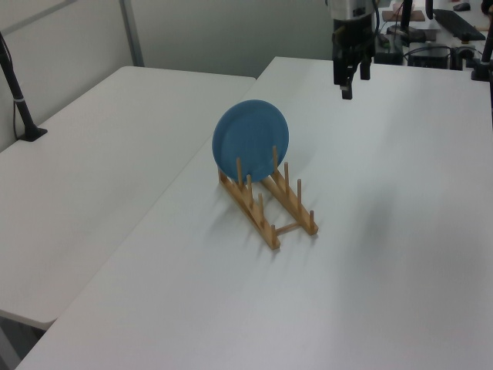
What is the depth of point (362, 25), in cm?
92.4
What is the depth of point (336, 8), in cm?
91.2
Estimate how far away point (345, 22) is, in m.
0.947
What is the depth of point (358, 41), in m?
0.941
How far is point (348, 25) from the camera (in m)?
0.925
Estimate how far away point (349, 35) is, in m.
0.936
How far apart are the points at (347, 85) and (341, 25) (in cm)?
12.4
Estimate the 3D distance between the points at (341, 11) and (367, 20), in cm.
5.9
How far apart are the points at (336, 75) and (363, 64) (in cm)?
12.0
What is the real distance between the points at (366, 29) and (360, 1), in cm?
6.2
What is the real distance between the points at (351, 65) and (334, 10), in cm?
12.3
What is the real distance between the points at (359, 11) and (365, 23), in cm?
3.7
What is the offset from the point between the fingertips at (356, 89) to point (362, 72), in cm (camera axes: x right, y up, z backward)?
1.8, 4.2, -1.6
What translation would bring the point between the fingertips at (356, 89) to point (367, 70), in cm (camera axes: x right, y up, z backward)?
2.7, 4.3, -0.6
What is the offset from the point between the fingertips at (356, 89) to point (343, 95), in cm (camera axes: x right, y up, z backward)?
-3.5, -2.2, 3.7
